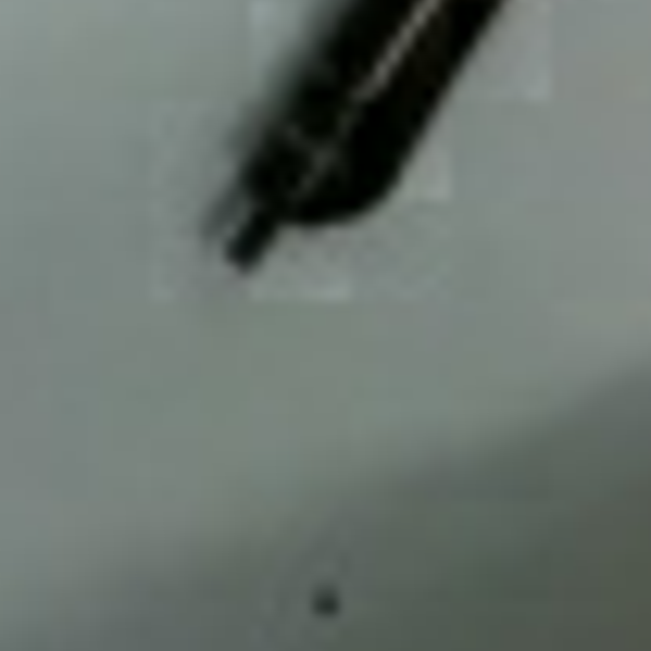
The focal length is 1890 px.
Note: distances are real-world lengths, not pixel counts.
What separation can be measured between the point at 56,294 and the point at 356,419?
0.042 m

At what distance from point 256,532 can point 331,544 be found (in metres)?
0.010

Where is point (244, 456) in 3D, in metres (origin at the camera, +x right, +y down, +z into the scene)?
(-0.011, 0.017, 0.246)

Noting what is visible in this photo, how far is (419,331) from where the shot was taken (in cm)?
24.1

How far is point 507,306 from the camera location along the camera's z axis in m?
0.241

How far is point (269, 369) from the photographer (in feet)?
0.793

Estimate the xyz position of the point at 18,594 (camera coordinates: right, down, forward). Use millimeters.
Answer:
(-41, 36, 251)

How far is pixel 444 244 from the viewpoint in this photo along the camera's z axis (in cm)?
23.7

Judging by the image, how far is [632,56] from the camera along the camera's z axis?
0.231 m

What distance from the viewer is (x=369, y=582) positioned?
25.4 cm

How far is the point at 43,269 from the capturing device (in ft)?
0.770

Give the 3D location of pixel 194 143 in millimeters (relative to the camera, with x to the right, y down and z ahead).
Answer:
(-16, -22, 230)

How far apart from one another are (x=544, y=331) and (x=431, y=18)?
0.046 meters

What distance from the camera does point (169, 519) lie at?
249 millimetres

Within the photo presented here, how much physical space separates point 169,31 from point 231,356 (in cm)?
4.2

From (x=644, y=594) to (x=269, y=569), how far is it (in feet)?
0.170

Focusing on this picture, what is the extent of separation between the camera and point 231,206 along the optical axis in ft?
0.767
